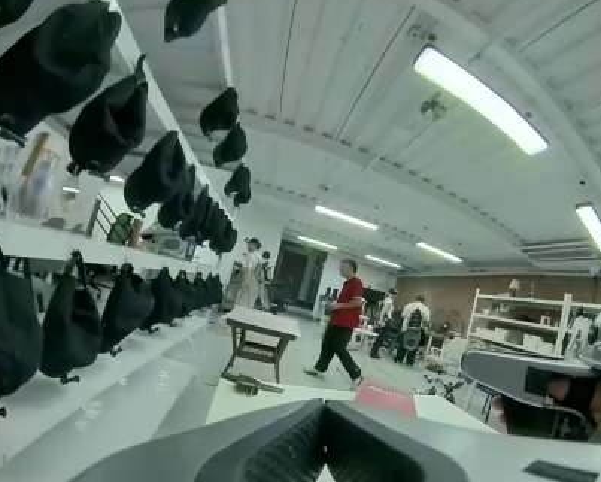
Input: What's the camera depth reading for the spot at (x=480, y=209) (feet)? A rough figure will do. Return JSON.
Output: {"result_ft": 10}
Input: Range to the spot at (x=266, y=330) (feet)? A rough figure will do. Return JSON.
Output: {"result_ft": 6}
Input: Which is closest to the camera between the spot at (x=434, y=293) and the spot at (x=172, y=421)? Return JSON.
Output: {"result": "spot at (x=172, y=421)"}
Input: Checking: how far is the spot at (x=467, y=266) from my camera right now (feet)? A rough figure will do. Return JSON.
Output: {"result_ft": 15}
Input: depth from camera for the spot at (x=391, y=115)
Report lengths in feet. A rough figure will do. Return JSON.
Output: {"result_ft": 7}
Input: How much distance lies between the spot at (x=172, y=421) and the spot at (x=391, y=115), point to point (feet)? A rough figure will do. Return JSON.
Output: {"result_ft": 10}
